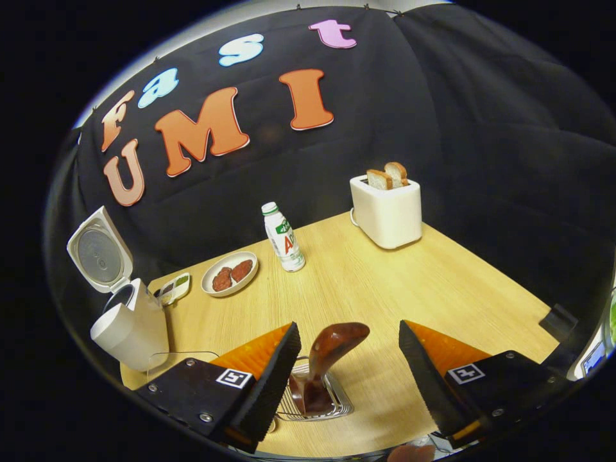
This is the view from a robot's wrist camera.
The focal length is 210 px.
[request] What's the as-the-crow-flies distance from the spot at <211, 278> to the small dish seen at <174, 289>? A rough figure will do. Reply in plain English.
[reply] The 3D distance between the spot at <211, 278> and the small dish seen at <174, 289> comes to 7 inches.
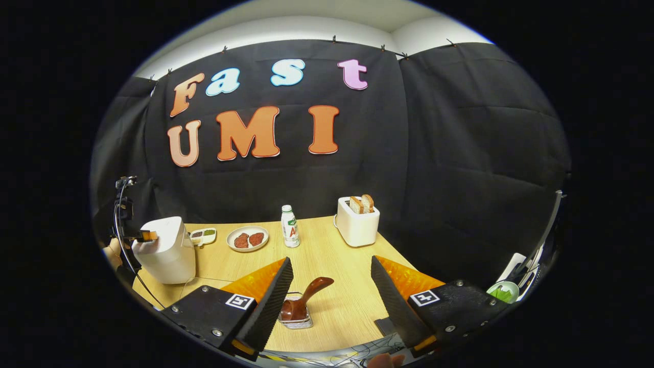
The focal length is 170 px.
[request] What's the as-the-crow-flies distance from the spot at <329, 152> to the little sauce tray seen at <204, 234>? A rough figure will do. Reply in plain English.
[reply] The 3D distance between the spot at <329, 152> and the little sauce tray seen at <204, 234> comes to 34 inches.
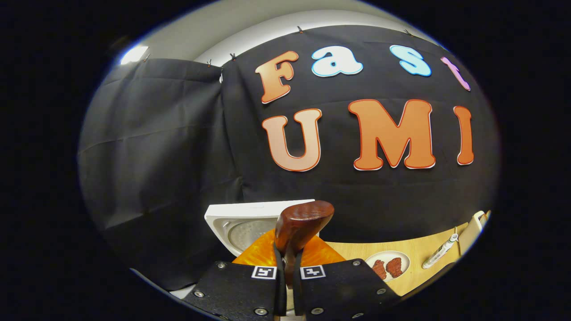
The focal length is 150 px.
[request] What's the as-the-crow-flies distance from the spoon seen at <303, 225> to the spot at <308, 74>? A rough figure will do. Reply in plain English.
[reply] The 3D distance between the spoon seen at <303, 225> and the spot at <308, 74> comes to 28 inches.
